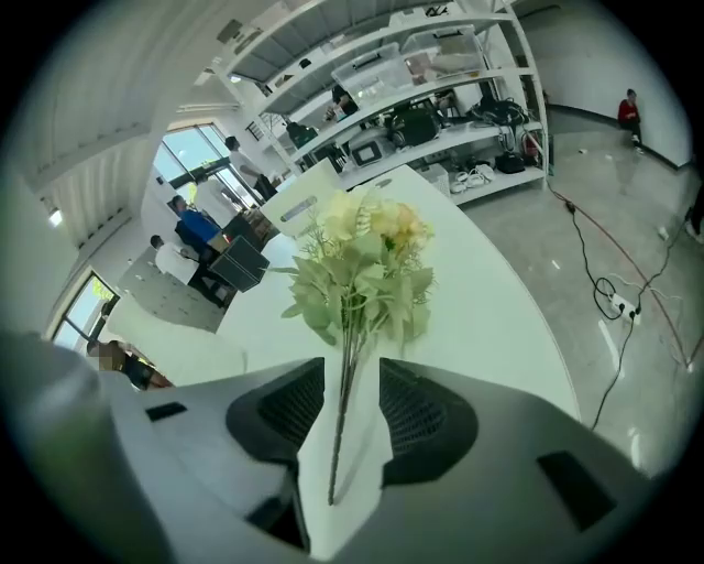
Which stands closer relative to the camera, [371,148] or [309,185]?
[309,185]

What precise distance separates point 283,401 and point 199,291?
354.4 centimetres

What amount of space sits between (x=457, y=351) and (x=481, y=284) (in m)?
0.064

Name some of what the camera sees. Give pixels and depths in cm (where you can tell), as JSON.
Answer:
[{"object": "blooms", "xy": [359, 266], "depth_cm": 12.5}, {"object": "stem", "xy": [338, 440]}]

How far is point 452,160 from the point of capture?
4.086ft

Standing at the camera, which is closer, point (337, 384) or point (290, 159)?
point (337, 384)

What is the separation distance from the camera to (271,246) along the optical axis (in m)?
0.569

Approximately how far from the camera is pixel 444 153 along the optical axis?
123.0 centimetres

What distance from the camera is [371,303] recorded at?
126 millimetres

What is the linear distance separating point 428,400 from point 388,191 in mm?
386

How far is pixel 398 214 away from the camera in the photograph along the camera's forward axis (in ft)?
0.481

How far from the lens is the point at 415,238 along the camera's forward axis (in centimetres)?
18.0

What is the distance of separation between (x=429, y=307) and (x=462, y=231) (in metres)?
0.106

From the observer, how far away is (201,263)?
243.8 cm

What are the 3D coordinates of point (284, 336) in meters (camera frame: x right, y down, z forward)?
(-0.094, 0.082, 0.219)

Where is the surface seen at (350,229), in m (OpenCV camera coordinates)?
(0.000, -0.041, 0.134)

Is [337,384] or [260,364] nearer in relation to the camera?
[337,384]

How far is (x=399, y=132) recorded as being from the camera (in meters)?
0.926
